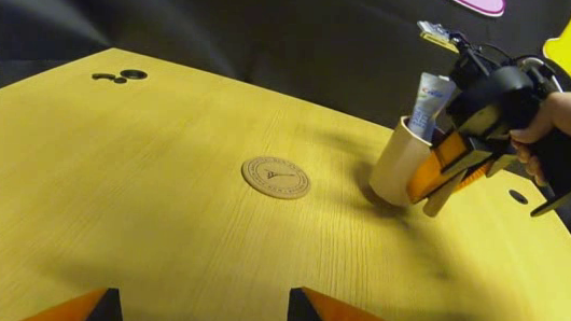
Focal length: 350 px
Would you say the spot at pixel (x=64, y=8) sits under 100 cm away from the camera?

Yes.

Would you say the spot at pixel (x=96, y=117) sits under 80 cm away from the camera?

Yes.

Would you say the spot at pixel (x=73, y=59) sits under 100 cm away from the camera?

Yes.

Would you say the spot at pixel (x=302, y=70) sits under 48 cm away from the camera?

No.

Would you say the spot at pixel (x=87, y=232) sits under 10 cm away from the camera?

No.

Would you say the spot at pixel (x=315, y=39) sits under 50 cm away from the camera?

No.

